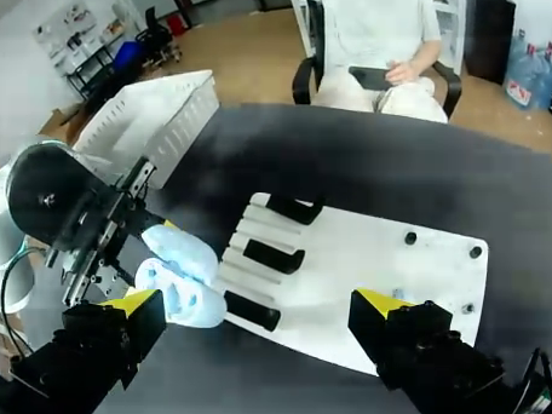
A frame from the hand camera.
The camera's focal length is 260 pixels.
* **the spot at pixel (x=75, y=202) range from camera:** 5.8 inches.
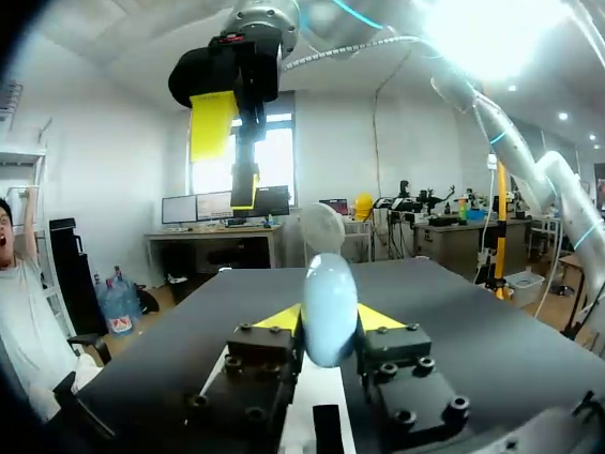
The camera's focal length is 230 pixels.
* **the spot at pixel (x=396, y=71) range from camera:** 82.1 inches.
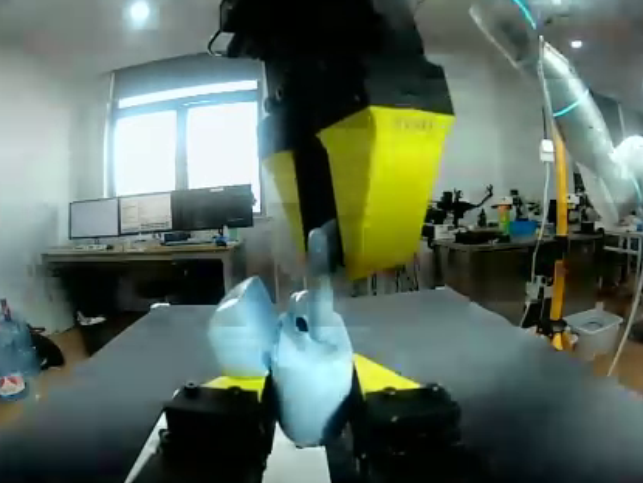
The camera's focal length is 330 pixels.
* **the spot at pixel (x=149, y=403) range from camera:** 11.5 inches.
